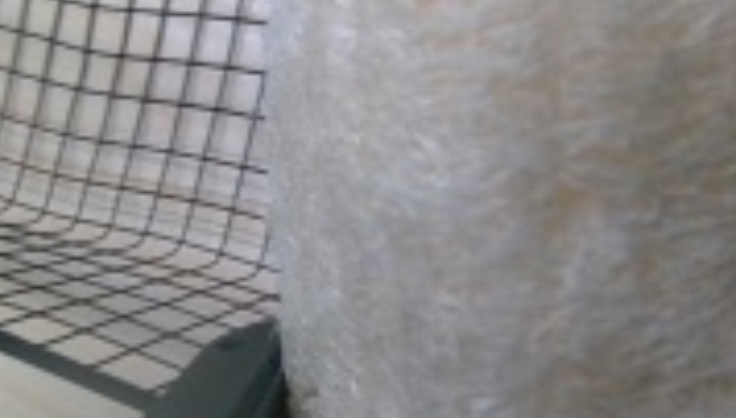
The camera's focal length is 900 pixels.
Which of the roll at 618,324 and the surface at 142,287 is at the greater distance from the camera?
It's the surface at 142,287.

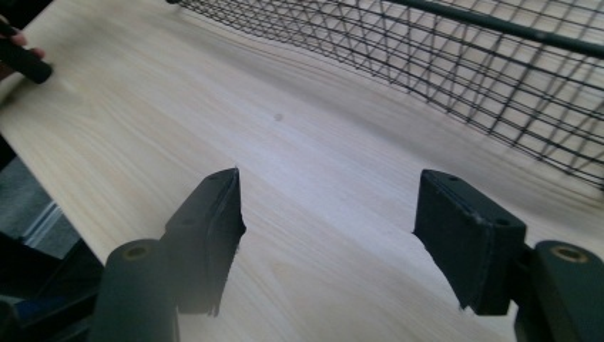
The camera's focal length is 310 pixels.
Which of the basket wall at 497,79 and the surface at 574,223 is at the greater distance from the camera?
It's the basket wall at 497,79.

